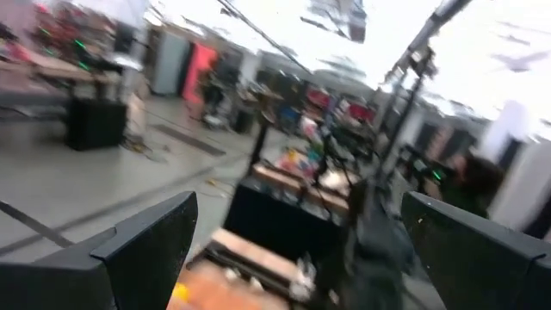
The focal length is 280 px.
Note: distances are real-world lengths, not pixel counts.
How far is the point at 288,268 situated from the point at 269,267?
0.270 ft

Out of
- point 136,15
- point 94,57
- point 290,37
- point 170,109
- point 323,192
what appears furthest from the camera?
point 170,109

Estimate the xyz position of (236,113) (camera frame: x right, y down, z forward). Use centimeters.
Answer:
(-79.1, -84.8, 535.3)

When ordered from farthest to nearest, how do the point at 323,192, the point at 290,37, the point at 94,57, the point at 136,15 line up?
1. the point at 290,37
2. the point at 136,15
3. the point at 94,57
4. the point at 323,192

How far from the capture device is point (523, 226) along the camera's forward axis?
2.812m

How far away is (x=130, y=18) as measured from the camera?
13.166ft

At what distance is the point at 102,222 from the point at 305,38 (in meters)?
4.069

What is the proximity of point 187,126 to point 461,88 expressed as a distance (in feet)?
15.399

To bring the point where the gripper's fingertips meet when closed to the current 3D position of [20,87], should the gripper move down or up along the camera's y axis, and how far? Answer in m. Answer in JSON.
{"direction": "up", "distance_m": 0.712}

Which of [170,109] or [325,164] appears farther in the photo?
[170,109]

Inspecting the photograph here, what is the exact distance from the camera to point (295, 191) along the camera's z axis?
181.9 centimetres

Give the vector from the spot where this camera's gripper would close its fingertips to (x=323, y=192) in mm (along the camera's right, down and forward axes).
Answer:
(296, 215, 1761)

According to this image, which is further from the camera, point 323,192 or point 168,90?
point 168,90

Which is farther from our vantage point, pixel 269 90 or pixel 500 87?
pixel 269 90

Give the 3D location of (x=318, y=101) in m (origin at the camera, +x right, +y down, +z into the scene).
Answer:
(0.724, -0.986, 4.888)

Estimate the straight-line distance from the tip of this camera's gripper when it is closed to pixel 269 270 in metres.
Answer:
0.838

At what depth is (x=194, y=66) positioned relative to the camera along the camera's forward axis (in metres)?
5.311

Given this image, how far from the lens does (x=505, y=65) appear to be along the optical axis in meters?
3.779

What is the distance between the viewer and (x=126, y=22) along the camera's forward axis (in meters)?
3.990

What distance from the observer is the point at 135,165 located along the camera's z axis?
321.4 centimetres

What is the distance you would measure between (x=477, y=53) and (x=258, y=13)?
341.8 centimetres

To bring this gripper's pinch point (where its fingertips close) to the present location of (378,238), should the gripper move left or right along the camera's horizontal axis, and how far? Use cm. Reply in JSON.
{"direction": "right", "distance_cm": 14.3}

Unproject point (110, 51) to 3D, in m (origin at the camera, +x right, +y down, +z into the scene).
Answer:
(-2.297, -1.462, 3.799)

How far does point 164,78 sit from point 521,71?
563.0 cm

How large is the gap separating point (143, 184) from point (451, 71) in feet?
14.477

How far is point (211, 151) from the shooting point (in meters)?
4.520

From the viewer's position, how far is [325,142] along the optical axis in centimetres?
220.8
